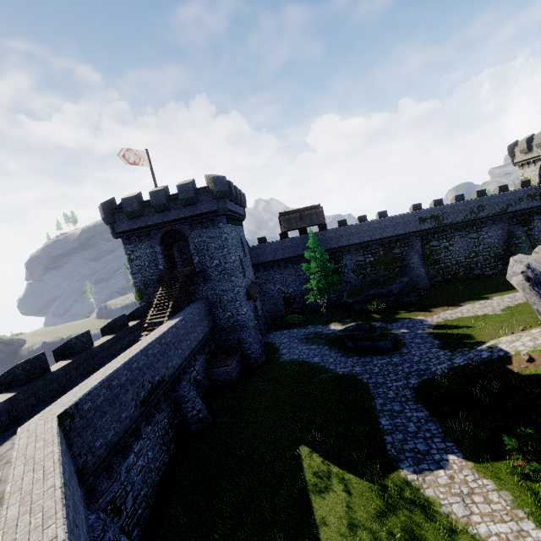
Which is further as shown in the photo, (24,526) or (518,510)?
(518,510)

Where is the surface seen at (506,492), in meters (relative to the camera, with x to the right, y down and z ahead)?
(8.53, 8.01, 9.77)

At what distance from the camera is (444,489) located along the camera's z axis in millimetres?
10398

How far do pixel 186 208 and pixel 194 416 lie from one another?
53.4 ft

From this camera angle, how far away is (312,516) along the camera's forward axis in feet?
36.2

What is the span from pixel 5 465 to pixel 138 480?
573 centimetres

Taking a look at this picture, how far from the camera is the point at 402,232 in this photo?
3628 centimetres

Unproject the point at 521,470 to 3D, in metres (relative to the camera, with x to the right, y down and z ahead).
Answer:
(9.58, 7.64, 10.34)

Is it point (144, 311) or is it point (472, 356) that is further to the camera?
point (144, 311)

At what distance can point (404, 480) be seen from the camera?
1109 centimetres

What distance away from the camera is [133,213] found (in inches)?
931

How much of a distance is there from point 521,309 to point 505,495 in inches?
778

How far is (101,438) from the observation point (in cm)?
1027

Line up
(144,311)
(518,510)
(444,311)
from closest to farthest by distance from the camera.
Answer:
(518,510) < (144,311) < (444,311)

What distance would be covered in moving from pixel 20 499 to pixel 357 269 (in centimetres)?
3693

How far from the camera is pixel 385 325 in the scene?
26.6 metres

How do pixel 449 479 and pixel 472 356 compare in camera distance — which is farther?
pixel 472 356

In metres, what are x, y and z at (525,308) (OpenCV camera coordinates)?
(22.10, 3.33, 23.45)

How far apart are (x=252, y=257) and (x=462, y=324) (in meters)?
25.0

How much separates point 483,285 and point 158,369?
36.5 m

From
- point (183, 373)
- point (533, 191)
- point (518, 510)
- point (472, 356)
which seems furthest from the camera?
point (533, 191)

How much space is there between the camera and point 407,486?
10797 mm

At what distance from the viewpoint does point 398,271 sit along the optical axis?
123 ft
